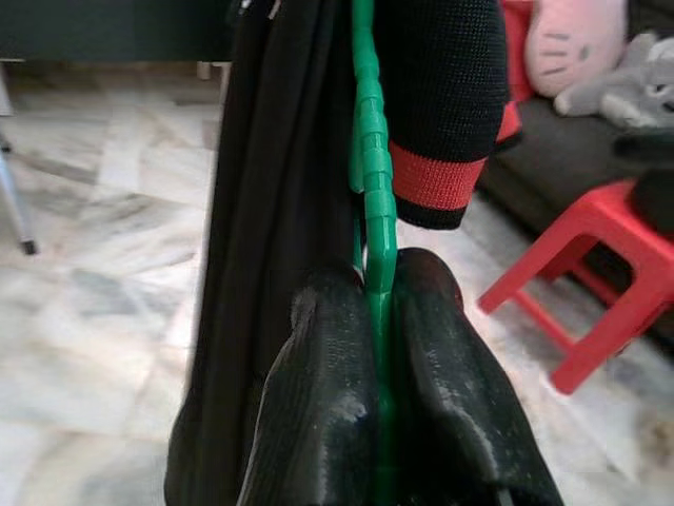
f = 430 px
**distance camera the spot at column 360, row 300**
About 7.7 cm.

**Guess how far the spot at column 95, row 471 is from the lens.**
It's 72.0 cm away.

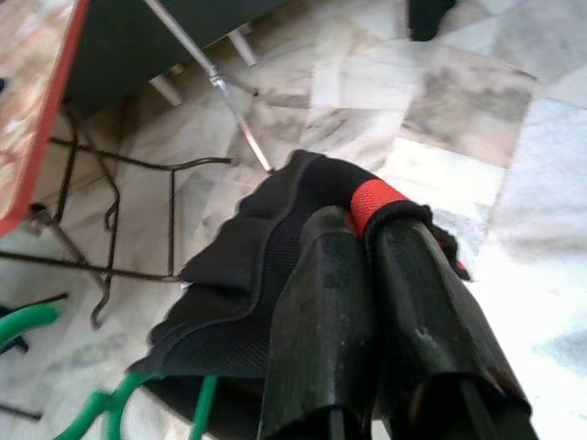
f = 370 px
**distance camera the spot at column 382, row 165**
About 101.1 cm.

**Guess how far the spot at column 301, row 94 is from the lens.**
It's 126.0 cm away.

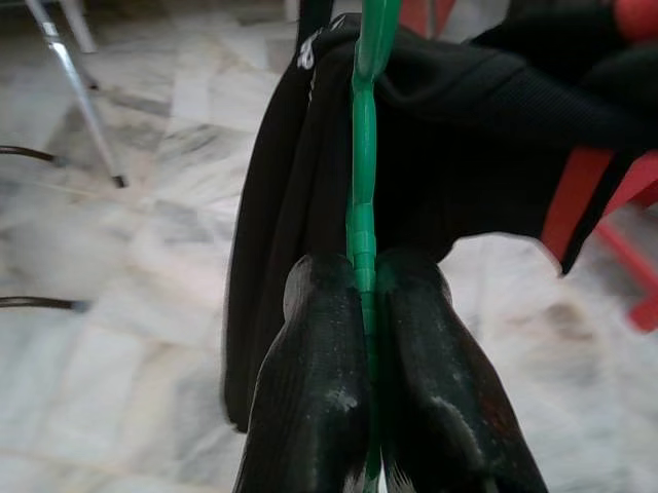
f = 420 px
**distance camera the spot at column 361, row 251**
About 9.2 cm.

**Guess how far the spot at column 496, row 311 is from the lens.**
It's 98.0 cm away.

